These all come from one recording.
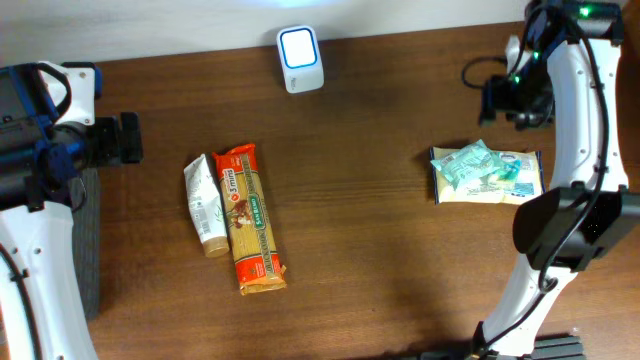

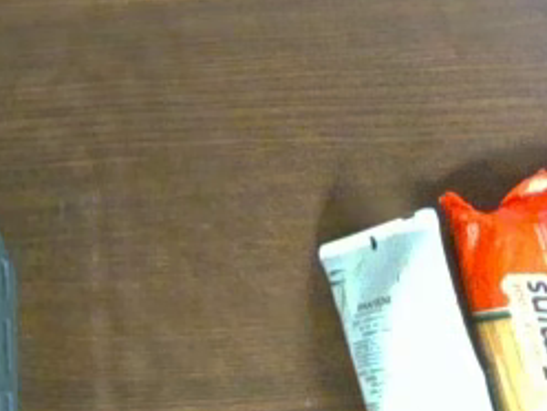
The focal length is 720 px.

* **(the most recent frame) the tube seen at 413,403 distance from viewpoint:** 36 cm
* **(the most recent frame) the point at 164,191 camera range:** 43 cm
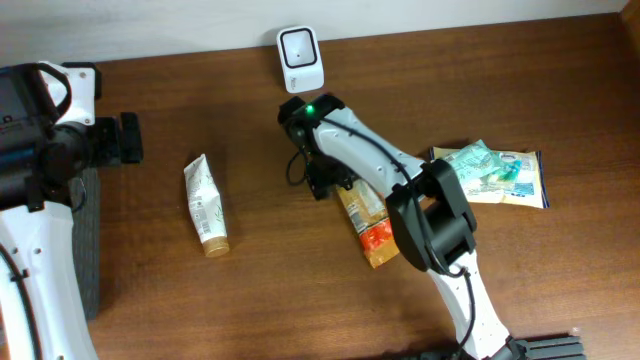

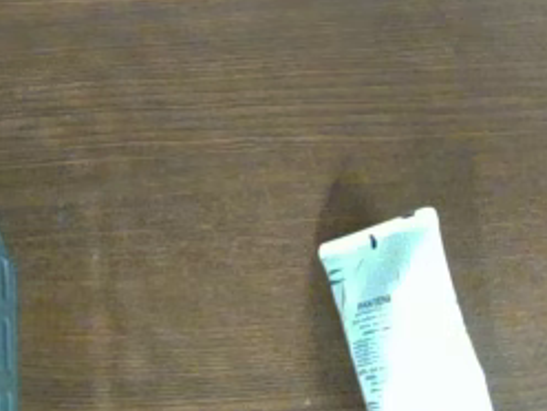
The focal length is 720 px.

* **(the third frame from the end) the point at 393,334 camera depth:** 37 cm
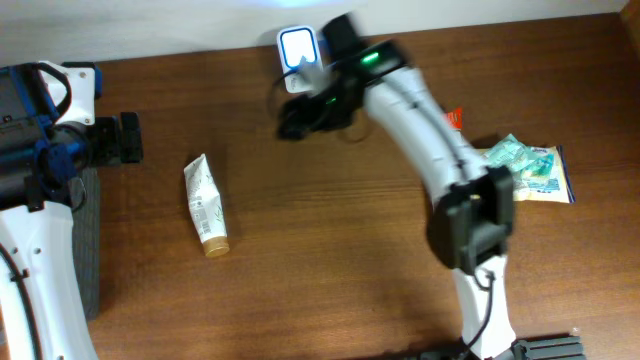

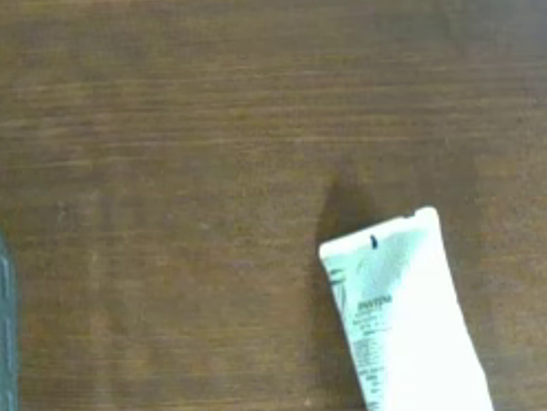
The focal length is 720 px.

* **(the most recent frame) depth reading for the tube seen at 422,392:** 36 cm
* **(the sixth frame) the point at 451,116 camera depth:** 43 cm
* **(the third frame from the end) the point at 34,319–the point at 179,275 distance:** 9 cm
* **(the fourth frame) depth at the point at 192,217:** 43 cm
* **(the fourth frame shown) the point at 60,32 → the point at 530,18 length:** 30 cm
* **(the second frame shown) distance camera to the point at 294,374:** 40 cm
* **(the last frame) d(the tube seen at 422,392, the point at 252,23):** 24 cm
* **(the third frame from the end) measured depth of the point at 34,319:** 42 cm
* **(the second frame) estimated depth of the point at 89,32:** 46 cm
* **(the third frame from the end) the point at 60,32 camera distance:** 46 cm
